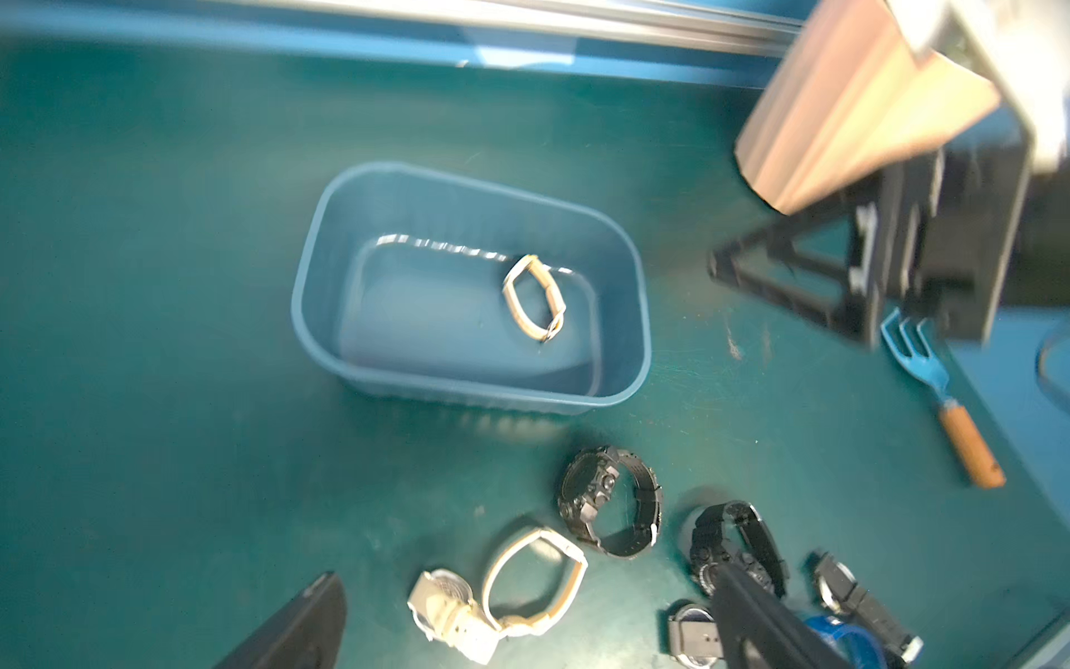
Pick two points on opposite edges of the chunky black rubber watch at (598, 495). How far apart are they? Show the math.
Physical size ≈ 8.0 cm
Opposite edges: (561, 484), (661, 516)
Size in pixels = √((661 - 561)² + (516 - 484)²) = 105 px
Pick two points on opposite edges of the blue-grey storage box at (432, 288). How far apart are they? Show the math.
Physical size ≈ 23.8 cm
Opposite edges: (300, 260), (649, 335)
Size in pixels = √((649 - 300)² + (335 - 260)²) = 357 px
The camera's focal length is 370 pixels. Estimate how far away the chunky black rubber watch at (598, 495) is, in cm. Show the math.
Depth = focal length · physical size / size in pixels = 370 · 8.0 / 105 = 28.2 cm
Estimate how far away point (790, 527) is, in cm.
33.1
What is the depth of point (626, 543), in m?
0.285
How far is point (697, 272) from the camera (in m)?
0.410
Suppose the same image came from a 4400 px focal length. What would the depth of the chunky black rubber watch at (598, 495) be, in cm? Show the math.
Depth = focal length · physical size / size in pixels = 4400 · 8.0 / 105 = 335.2 cm
